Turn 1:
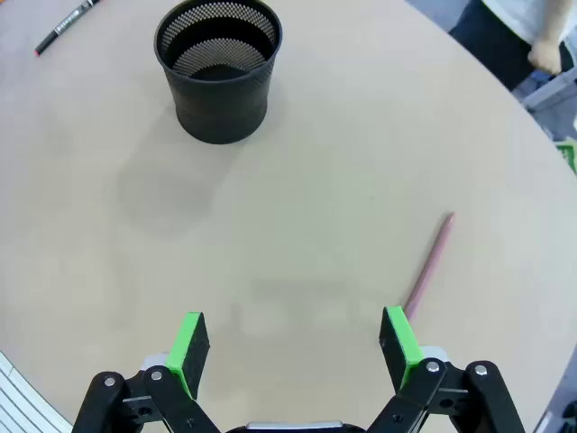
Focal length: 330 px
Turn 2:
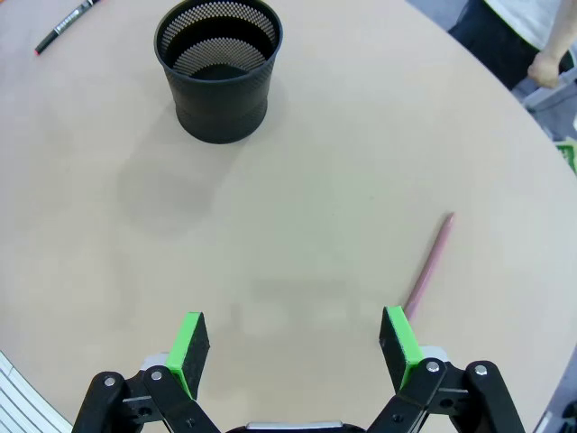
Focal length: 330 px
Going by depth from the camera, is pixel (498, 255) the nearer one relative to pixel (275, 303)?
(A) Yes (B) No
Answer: (B)
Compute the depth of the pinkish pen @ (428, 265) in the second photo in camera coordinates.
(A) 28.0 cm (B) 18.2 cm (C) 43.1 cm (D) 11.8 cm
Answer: (A)
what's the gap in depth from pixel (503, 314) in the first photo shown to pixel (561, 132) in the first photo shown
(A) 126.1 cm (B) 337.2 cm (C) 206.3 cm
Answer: (A)
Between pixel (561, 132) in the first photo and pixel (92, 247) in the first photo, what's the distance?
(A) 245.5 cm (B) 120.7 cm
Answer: (A)
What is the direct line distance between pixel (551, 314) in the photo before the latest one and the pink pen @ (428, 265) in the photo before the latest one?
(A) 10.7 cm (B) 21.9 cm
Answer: (B)
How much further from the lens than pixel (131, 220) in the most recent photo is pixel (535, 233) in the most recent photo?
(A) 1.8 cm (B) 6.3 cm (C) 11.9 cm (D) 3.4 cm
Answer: (B)
